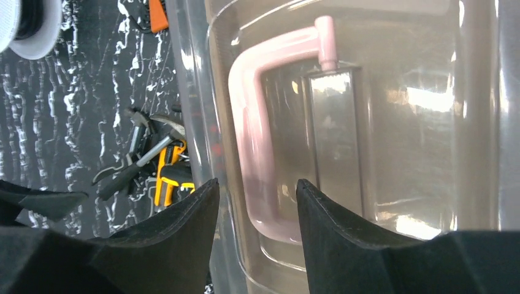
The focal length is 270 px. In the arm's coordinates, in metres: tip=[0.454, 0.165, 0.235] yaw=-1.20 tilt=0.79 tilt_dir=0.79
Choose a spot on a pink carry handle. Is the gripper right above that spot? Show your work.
Pink carry handle: at (252, 141)
Going straight down, the gripper lands at: (257, 183)
Gap right in the picture ≈ 0.002 m
Gap up in the picture ≈ 0.025 m
Picture right, in the arm's axes = (cos(yaw), sin(yaw)) = (cos(-1.20), sin(-1.20)) = (0.362, -0.932)
Picture up, in the arm's axes = (-sin(yaw), cos(yaw)) = (0.932, 0.362)
Move = gap right × picture right + gap up × picture up = 0.002 × (0.362, -0.932) + 0.025 × (0.932, 0.362) = (0.024, 0.007) m
Goal = tip + move = (0.454, 0.165) + (0.024, 0.007) = (0.478, 0.172) m
Length of the move = √(0.024² + 0.007²) = 0.025 m
Lined up (within 0.02 m)? 0.025 ≥ 0.02, so no
